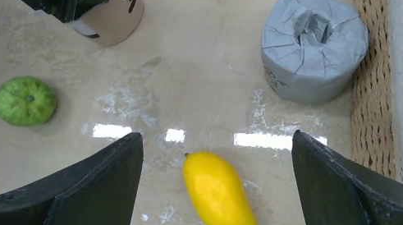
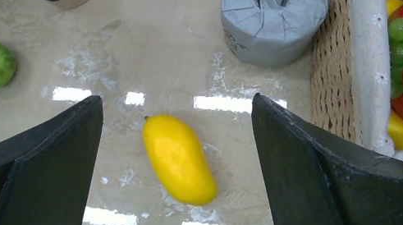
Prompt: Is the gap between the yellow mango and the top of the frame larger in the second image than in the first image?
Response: No

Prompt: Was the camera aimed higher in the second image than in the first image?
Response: No

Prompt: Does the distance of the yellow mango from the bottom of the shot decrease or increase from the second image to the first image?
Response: Decrease

